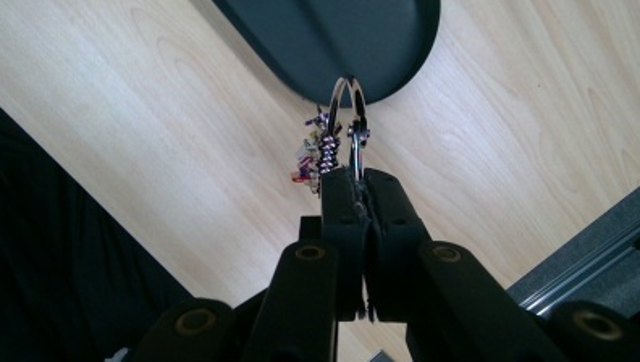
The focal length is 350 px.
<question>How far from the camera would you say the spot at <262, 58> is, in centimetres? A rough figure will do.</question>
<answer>31</answer>
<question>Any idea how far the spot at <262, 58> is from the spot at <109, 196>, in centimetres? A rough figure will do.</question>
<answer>19</answer>
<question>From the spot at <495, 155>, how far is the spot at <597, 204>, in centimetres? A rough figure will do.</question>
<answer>13</answer>
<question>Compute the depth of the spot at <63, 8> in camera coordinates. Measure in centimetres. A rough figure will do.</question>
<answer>29</answer>
